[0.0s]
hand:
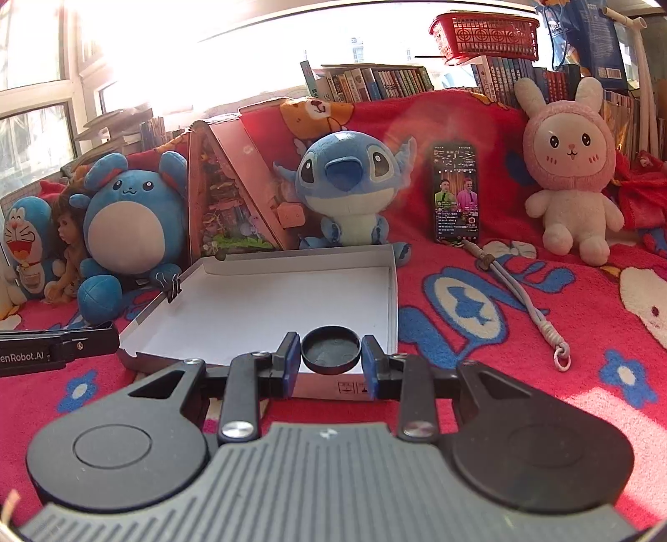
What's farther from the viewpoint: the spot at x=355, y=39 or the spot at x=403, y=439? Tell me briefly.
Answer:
I'd go with the spot at x=355, y=39.
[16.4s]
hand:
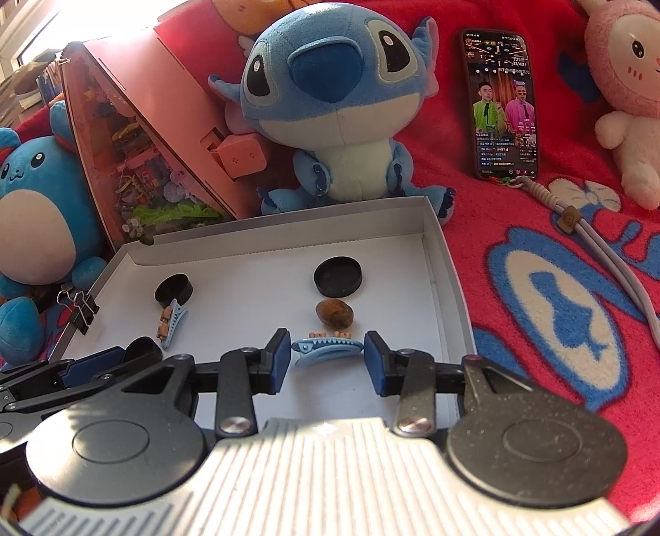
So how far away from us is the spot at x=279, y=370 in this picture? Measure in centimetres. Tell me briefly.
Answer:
Around 10.2 cm.
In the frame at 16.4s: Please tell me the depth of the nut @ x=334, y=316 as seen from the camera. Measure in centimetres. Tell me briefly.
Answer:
18.0 cm from the camera.
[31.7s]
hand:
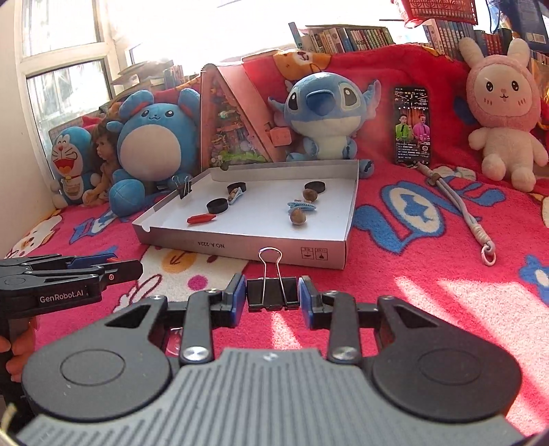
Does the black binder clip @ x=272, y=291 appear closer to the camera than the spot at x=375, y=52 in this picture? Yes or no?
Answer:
yes
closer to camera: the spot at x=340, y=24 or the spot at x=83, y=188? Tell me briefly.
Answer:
The spot at x=340, y=24, I think.
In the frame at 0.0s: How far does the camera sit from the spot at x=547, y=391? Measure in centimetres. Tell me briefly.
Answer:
The depth is 19.8 cm.
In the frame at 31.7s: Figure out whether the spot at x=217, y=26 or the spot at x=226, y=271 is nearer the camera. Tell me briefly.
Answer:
The spot at x=226, y=271 is closer to the camera.
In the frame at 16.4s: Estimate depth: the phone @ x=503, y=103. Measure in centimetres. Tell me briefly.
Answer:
Depth: 24.4 cm.
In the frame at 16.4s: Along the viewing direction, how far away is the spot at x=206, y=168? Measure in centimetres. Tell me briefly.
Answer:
The spot at x=206, y=168 sits about 23.8 cm away.
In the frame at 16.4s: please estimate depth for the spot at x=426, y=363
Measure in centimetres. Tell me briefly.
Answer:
I'd estimate 8.7 cm.
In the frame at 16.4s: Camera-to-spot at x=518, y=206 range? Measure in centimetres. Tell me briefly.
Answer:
Somewhere near 23.5 cm.
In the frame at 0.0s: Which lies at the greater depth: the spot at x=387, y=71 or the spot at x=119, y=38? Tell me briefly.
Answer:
The spot at x=119, y=38 sits farther back.
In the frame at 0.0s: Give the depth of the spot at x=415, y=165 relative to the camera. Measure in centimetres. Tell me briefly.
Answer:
It's about 47.6 cm away.
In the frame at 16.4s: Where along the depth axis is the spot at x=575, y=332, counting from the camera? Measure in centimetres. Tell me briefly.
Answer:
About 13.9 cm.
